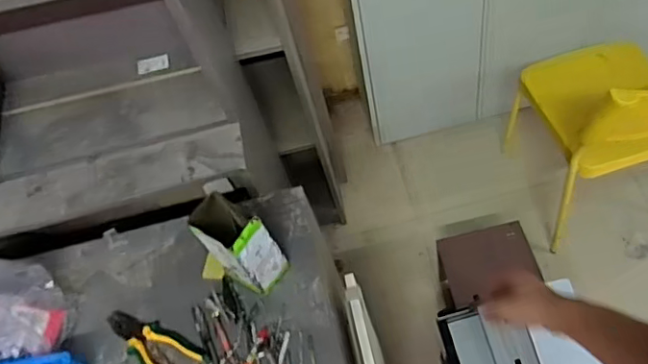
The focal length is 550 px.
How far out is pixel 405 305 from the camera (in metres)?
1.741

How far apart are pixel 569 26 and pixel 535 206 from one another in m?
0.597

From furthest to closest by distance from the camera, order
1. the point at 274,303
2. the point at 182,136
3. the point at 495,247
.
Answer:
the point at 495,247, the point at 182,136, the point at 274,303

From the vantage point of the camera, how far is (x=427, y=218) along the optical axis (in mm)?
1784

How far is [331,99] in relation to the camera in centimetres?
221.9

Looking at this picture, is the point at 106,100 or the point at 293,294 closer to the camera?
the point at 293,294

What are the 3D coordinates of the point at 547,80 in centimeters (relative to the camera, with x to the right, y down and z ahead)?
(65.5, -30.1, 155.1)

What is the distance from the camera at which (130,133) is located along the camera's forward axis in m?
1.116

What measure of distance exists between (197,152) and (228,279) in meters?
0.241

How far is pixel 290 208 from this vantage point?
107.6 centimetres

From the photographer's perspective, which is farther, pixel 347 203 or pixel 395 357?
pixel 347 203

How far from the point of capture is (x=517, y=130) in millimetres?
1757

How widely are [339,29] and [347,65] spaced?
0.157 metres

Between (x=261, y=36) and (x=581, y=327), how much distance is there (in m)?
0.977

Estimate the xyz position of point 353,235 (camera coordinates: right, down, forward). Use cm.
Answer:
(10.4, 18.2, 186.8)

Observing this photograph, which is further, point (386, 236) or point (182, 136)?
point (386, 236)

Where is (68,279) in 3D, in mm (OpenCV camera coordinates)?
(-443, 175, 1071)

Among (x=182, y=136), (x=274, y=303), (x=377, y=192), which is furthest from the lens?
(x=377, y=192)

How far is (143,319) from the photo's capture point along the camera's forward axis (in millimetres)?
1014

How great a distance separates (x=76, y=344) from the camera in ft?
3.324

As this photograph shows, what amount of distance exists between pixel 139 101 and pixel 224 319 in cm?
45.3

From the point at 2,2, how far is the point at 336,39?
1.232 metres

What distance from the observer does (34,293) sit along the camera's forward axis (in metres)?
1.004
